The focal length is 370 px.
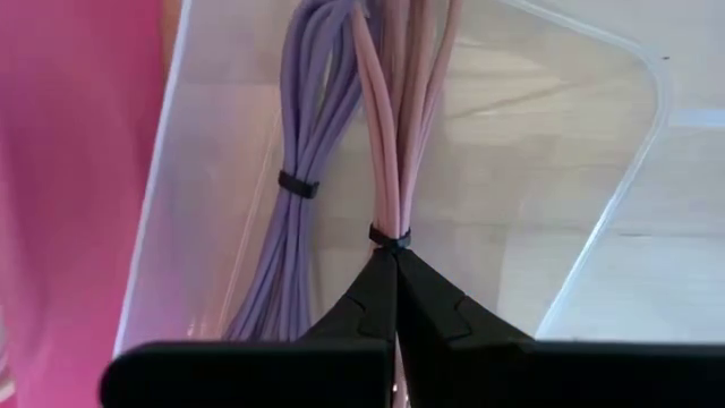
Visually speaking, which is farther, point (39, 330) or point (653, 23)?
point (39, 330)

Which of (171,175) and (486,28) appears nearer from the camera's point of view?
(486,28)

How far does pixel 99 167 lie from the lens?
0.442 feet

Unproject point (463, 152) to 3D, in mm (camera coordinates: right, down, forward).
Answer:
(35, -17, 125)

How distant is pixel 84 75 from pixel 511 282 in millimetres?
169

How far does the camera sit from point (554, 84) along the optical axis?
117 mm

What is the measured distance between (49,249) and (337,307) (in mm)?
137

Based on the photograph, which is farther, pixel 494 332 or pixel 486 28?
pixel 486 28

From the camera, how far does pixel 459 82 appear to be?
0.12 metres

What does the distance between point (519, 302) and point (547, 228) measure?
0.03 meters

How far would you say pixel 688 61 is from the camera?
0.11m

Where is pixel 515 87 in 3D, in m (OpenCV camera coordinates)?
(0.050, -0.037, 0.119)

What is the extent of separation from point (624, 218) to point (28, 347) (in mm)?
236

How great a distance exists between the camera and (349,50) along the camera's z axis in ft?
0.38

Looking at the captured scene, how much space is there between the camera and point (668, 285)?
0.13 m

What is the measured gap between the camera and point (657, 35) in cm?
11.1

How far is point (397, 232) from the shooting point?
0.11m

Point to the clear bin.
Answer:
[634,170]
